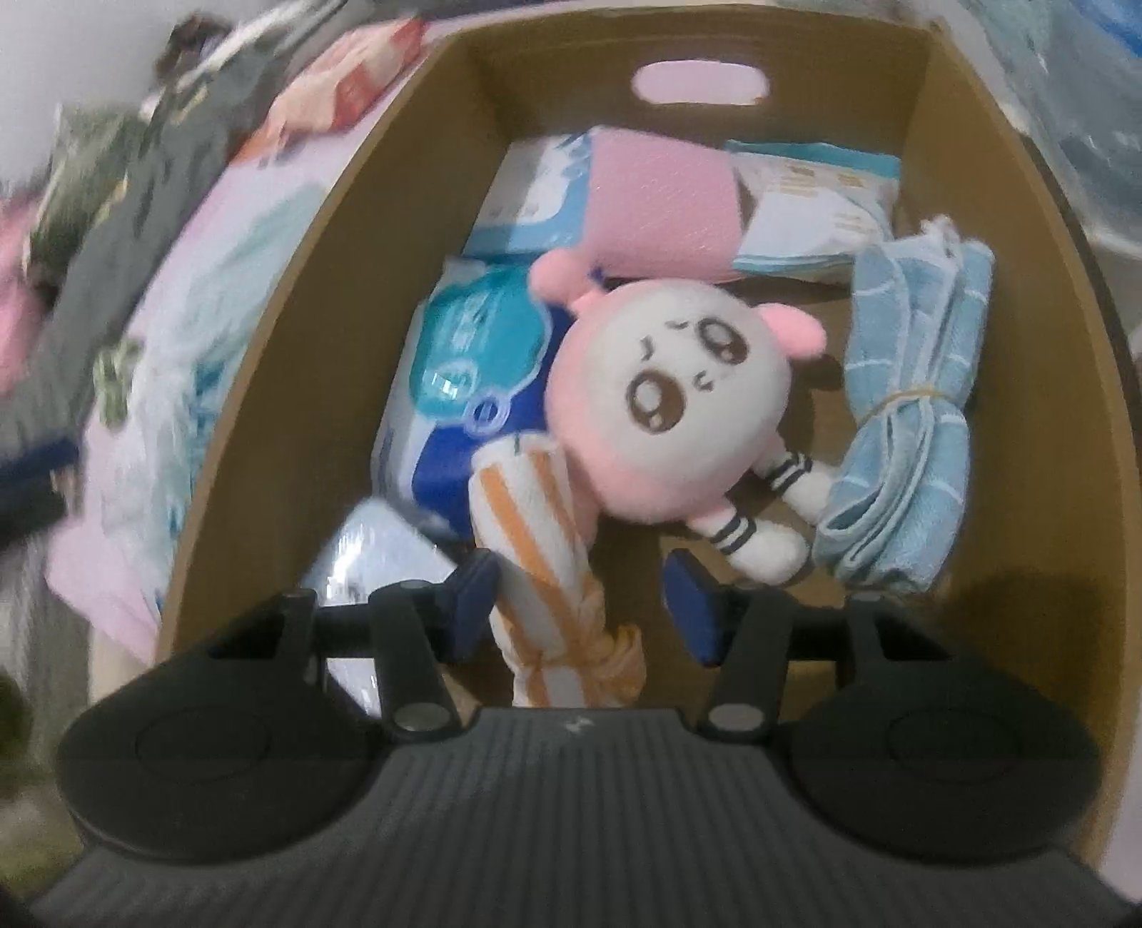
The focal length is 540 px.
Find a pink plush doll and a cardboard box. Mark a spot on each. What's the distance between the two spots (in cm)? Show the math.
Pink plush doll: pixel (668, 385), depth ~ 17.2 cm
Cardboard box: pixel (259, 513), depth ~ 16.5 cm
Difference in the image plane ~ 15.0 cm
Depth difference = 17.2 - 16.5 = 0.7 cm
Distance = sqrt(difference in the image plane**2 + depth difference**2) = sqrt(15.0**2 + 0.7**2) = 15.0 cm
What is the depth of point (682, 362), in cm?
17.2
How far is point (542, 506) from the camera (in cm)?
15.3
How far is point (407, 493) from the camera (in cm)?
21.1
